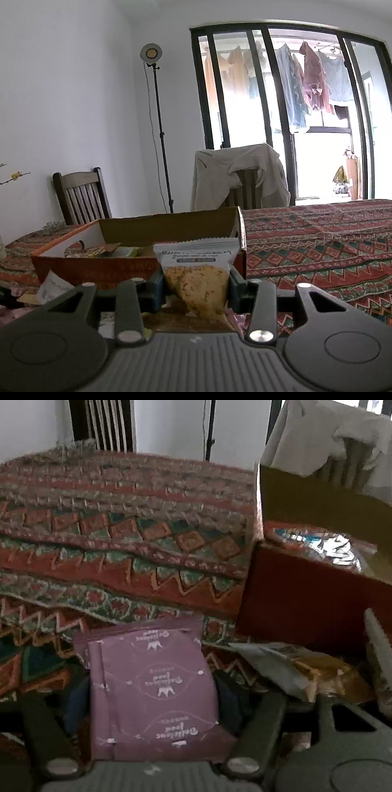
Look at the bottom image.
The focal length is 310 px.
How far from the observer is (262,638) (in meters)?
0.21

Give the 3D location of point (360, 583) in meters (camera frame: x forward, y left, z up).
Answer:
(0.166, -0.099, 0.008)

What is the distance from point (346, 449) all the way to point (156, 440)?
0.96 m

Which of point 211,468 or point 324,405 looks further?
point 324,405

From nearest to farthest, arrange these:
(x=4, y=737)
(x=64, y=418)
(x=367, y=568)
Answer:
1. (x=4, y=737)
2. (x=367, y=568)
3. (x=64, y=418)

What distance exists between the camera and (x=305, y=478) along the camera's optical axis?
34.6cm

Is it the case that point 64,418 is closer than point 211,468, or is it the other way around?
point 211,468

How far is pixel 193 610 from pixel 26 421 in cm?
60.2

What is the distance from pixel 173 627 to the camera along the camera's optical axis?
0.15 m

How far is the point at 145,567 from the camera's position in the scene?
10.47 inches

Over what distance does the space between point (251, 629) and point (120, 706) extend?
117 millimetres

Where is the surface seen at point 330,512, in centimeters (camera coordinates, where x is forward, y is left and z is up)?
(36.2, -17.6, 10.6)

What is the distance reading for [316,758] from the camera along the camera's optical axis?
0.06 m

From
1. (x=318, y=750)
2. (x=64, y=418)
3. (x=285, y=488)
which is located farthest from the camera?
(x=64, y=418)

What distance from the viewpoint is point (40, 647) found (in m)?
0.18

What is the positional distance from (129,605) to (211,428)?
5.191 ft

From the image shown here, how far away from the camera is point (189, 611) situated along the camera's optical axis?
0.23m

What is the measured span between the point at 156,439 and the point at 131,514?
1333mm

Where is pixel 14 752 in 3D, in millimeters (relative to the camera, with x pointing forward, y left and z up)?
(122, 89, -80)

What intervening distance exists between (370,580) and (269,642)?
0.08 m

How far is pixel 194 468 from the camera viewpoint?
21.39 inches

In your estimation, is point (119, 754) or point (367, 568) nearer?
point (119, 754)

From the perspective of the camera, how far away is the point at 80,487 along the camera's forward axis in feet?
1.35
